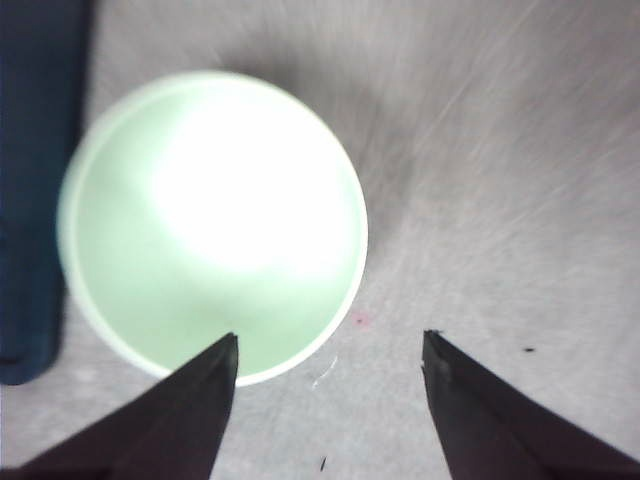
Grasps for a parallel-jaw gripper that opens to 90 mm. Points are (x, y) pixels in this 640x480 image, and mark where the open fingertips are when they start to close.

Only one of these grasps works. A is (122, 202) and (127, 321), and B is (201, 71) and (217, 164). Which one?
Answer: B

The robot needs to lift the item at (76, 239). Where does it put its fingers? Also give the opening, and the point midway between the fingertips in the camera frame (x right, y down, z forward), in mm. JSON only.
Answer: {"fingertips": [[241, 169], [264, 66]], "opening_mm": 51, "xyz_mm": [-38, -59, 223]}

